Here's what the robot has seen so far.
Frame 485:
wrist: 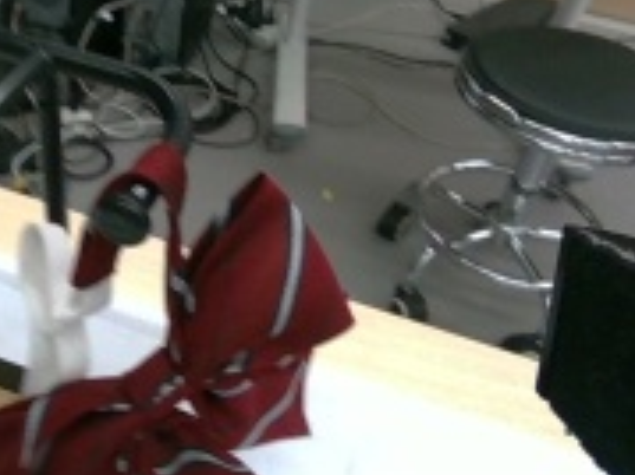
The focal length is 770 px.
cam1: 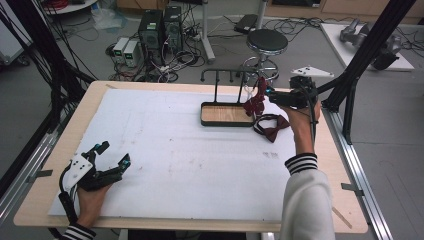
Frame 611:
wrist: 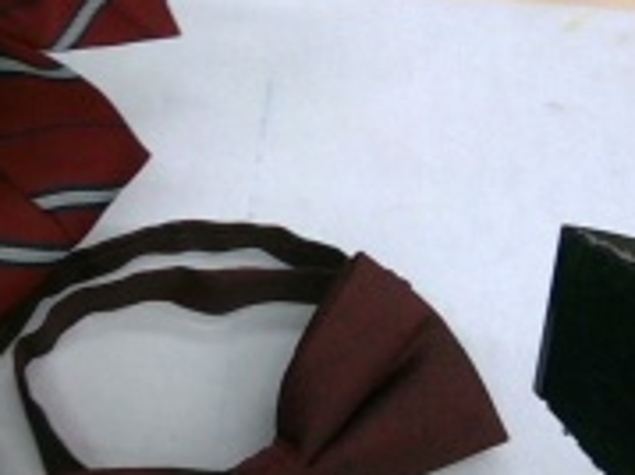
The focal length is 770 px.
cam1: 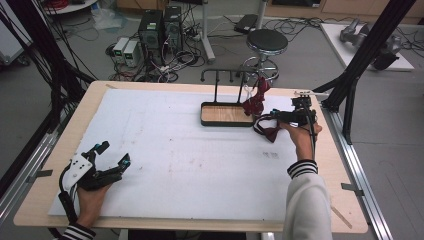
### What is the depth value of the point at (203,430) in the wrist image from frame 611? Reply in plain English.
201 millimetres, roughly.

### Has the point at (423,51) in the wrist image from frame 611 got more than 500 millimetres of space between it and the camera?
nope

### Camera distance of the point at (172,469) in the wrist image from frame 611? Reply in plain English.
It's roughly 175 millimetres from the lens.

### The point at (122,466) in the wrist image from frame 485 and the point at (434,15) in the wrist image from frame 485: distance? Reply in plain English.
Close to 2197 millimetres.

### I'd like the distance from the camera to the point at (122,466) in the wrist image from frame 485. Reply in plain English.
It's 220 millimetres away.

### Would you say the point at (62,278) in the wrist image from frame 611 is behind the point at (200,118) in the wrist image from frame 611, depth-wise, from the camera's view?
nope

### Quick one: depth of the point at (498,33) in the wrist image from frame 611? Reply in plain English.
It's 285 millimetres away.

